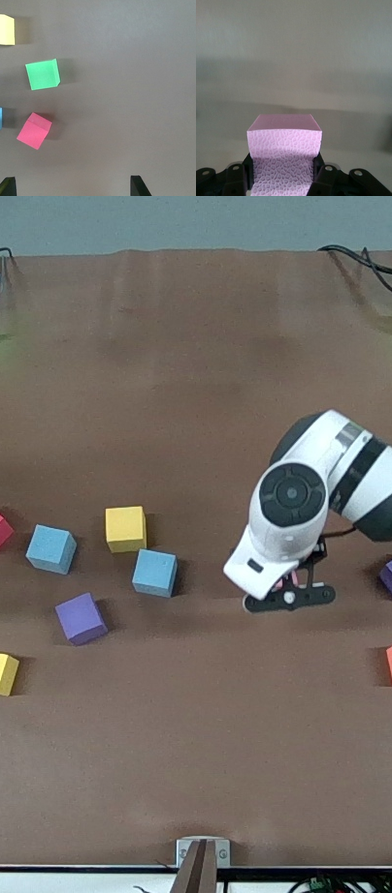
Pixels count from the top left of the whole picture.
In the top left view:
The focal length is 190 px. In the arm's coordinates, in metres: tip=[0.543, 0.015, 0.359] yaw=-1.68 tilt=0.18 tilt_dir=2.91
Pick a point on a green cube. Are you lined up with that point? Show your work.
Green cube: at (42, 73)
Going straight down, the gripper lands at: (83, 91)
Offset right in the image ≈ -0.090 m
Offset up in the image ≈ 0.053 m
Image right, in the arm's axes = (cos(yaw), sin(yaw)) = (cos(-1.68), sin(-1.68)) = (-0.109, -0.994)
Image up, in the arm's axes = (-sin(yaw), cos(yaw)) = (0.994, -0.109)
Move = offset right × image right + offset up × image up = -0.090 × (-0.109, -0.994) + 0.053 × (0.994, -0.109) = (0.062, 0.084) m
New position = tip + move = (0.543, 0.015) + (0.062, 0.084) = (0.605, 0.099) m
Length of the move = √(0.062² + 0.084²) = 0.104 m
Lined up (within 0.02 m)? 0.104 ≥ 0.02, so no
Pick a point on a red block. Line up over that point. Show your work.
Red block: at (34, 131)
Going straight down, the gripper lands at: (83, 91)
Offset right in the image ≈ -0.122 m
Offset up in the image ≈ -0.086 m
Image right, in the arm's axes = (cos(yaw), sin(yaw)) = (cos(-1.68), sin(-1.68)) = (-0.109, -0.994)
Image up, in the arm's axes = (-sin(yaw), cos(yaw)) = (0.994, -0.109)
Move = offset right × image right + offset up × image up = -0.122 × (-0.109, -0.994) + (-0.086) × (0.994, -0.109) = (-0.072, 0.131) m
New position = tip + move = (0.543, 0.015) + (-0.072, 0.131) = (0.471, 0.146) m
Length of the move = √((-0.072)² + 0.131²) = 0.149 m
Lined up already (within 0.02 m)? 0.149 ≥ 0.02, so no
